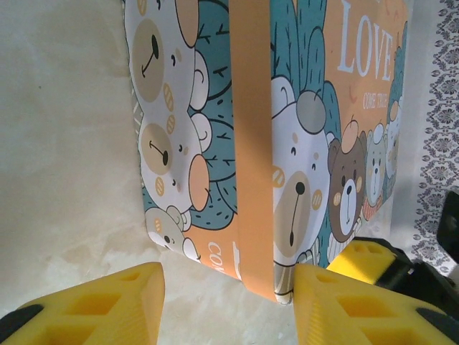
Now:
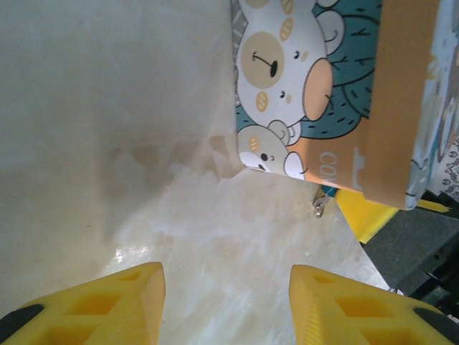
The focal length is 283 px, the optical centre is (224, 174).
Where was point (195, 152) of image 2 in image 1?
[129, 237]
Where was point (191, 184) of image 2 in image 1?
[129, 265]
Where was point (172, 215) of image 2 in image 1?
hidden
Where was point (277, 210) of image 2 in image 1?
hidden
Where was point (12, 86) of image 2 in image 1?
out of view
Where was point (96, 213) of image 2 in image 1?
hidden
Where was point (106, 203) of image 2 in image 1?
hidden
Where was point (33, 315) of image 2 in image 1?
on the gripper
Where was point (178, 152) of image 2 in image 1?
[111, 243]
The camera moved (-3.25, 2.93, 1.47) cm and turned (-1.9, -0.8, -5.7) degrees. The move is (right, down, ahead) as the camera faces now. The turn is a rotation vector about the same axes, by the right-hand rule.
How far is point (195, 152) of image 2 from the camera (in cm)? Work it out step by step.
Match in image 1: (129, 237)
Lens distortion: small
With the camera's turn undone = (129, 237) rotated by (1.9, 0.8, 5.7) degrees = (129, 218)
Parallax in x = 129 - 195 = -66 px
Pixels from centre = 129 - 224 = -95 px
Depth = (focal length · move right - pixels from centre · move ahead) / parallax = (283 · (-3.25) - (-95) · 1.47) / (-66) = (-919.75 - (-139.65)) / (-66) = -780.1 / (-66) = 11.8 cm
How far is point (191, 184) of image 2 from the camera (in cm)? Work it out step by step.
Match in image 1: (129, 265)
Lens distortion: small
With the camera's turn undone = (129, 265) rotated by (1.9, 0.8, 5.7) degrees = (126, 245)
Parallax in x = 126 - 191 = -65 px
Pixels from centre = 126 - 224 = -98 px
Depth = (focal length · move right - pixels from centre · move ahead) / parallax = (283 · (-3.25) - (-98) · 1.47) / (-65) = (-919.75 - (-144.06)) / (-65) = -775.69 / (-65) = 11.9 cm
